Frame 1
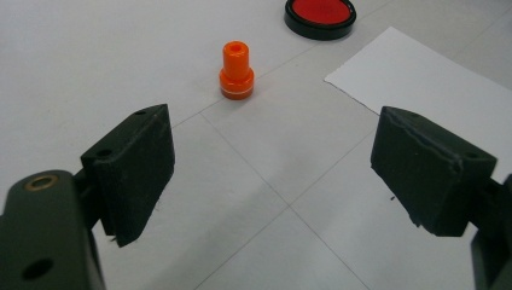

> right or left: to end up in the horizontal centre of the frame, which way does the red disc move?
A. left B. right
A.
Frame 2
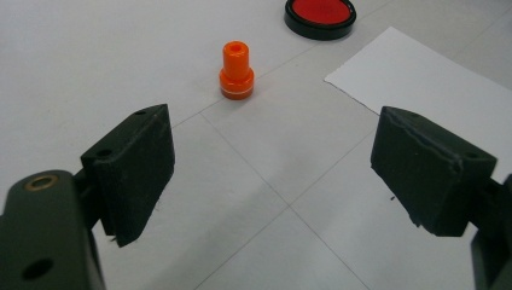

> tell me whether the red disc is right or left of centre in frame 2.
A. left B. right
B.
